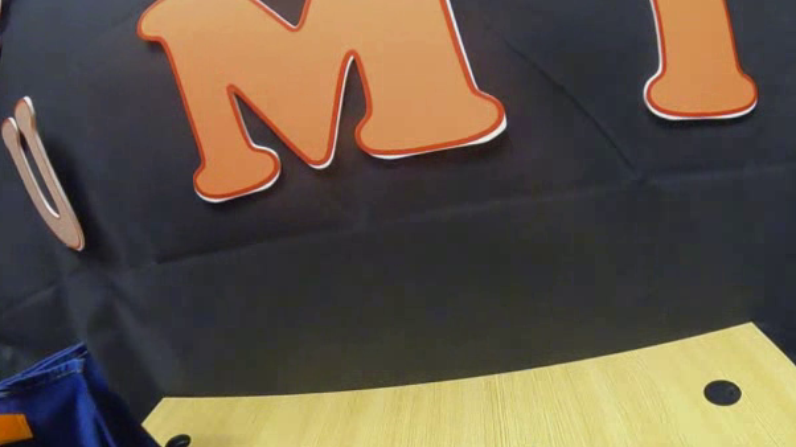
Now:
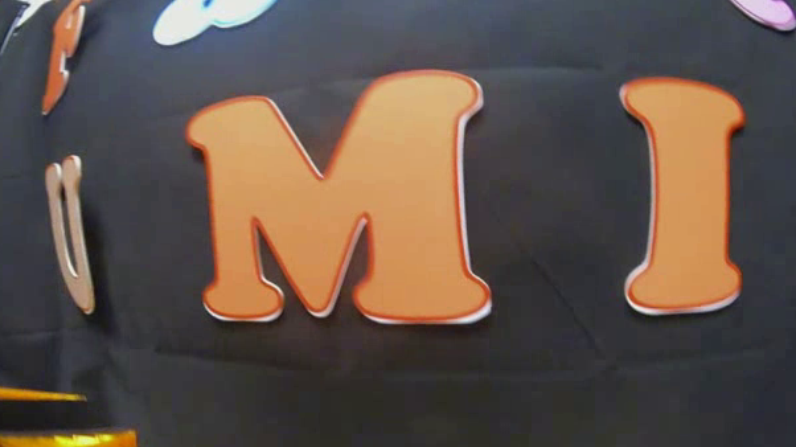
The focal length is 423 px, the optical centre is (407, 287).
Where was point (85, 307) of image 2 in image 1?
[75, 244]
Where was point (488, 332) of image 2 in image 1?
[508, 153]
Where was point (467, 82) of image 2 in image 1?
out of view
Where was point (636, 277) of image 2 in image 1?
[653, 83]
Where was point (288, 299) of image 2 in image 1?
[285, 158]
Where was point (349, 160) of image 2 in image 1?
[322, 6]
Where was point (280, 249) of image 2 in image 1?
[265, 109]
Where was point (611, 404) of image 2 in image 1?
[648, 225]
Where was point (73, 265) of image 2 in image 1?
[52, 206]
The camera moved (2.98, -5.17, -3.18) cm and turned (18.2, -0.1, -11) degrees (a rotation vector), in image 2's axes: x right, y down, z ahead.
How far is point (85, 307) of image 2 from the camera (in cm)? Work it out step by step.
In image 1: (75, 244)
Lens distortion: too large to triangulate
Estimated depth ≈ 58.1 cm
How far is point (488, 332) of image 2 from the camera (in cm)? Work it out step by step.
In image 1: (508, 153)
Lens distortion: too large to triangulate
Estimated depth ≈ 46.7 cm
